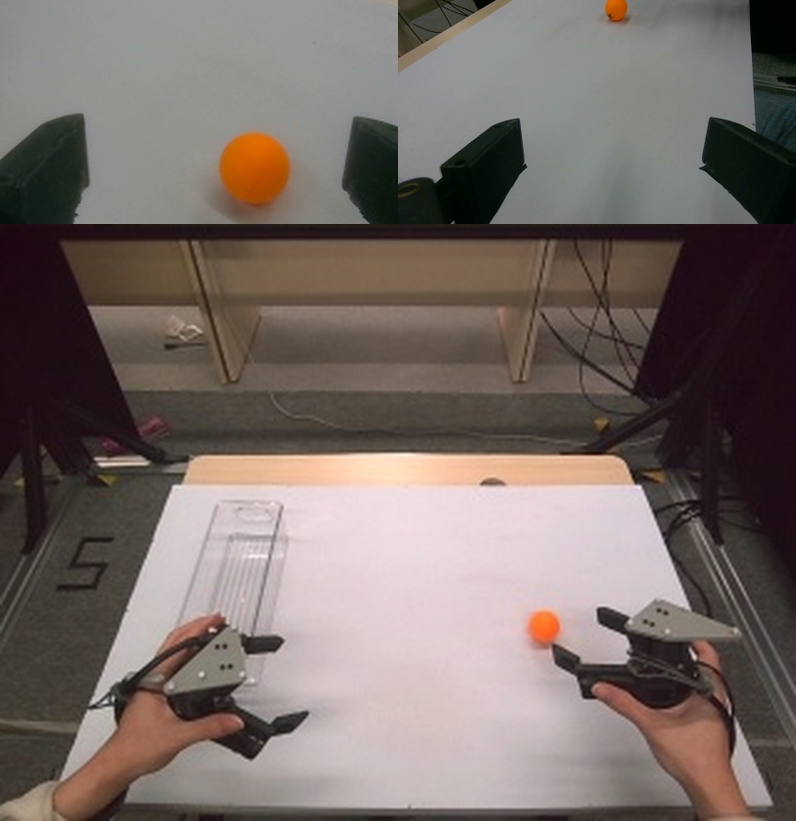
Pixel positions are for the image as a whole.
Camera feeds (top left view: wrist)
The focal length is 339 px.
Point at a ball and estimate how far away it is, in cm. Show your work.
Position in the image: (255, 168)
Edge pixels: (224, 148), (284, 188)
Size in pixels = sqrt((284 - 224)^2 + (188 - 148)^2) = 72 px
True size ≈ 3.9 cm
Distance = focal length * true size / size in pixels = 339 * 3.9 / 72 = 18.4 cm
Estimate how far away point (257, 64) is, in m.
0.30
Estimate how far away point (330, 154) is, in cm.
22.8
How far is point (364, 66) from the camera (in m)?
0.29
